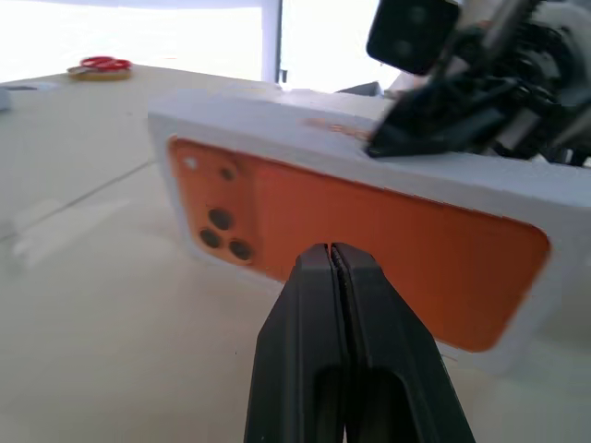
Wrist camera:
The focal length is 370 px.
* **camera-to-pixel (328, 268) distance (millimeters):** 75
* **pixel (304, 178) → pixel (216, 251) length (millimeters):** 84
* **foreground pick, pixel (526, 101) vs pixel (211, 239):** pixel (526, 101)
